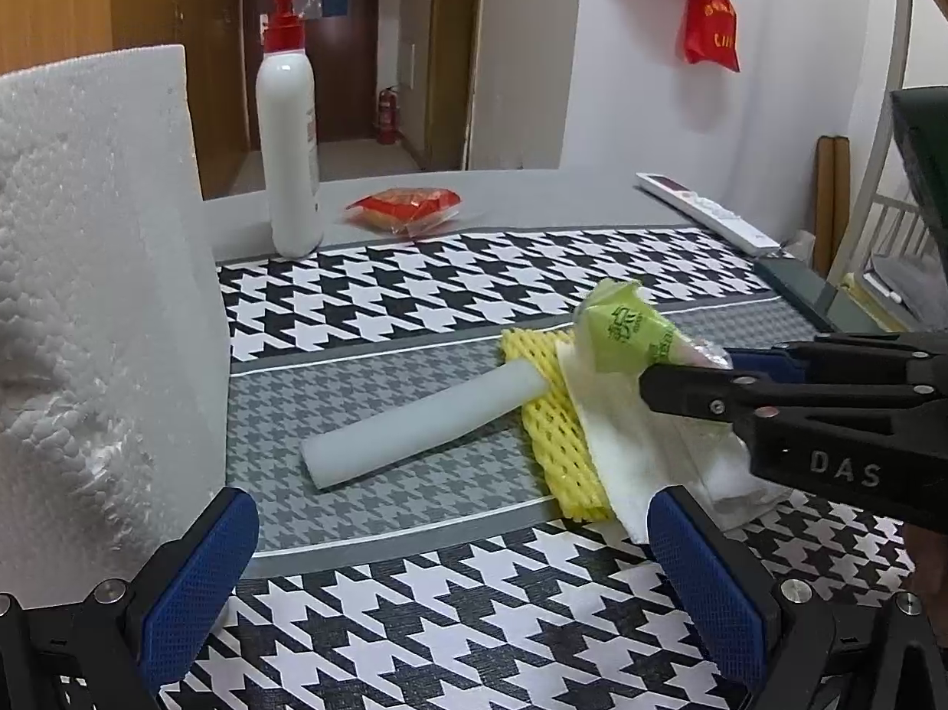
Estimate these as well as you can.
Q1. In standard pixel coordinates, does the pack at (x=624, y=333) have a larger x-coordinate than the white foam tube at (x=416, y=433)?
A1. yes

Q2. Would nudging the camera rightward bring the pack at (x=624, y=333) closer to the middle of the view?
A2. yes

